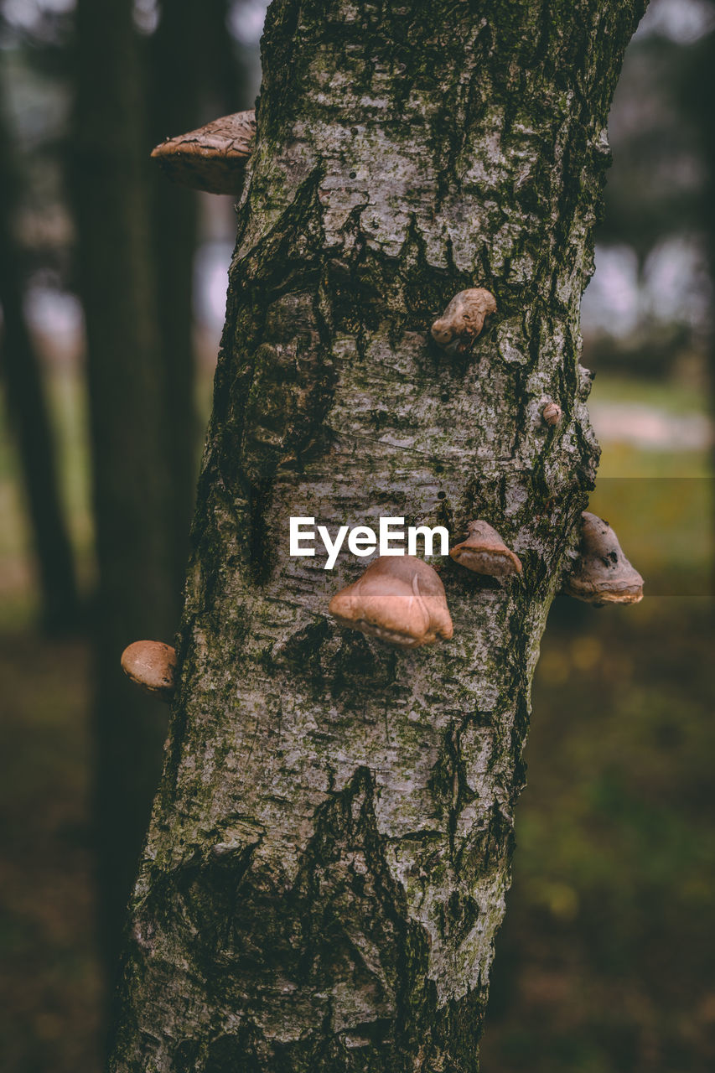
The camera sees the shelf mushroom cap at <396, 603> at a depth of 0.584 meters.
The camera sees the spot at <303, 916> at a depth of 0.645 meters.
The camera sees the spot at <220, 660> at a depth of 0.666 meters.
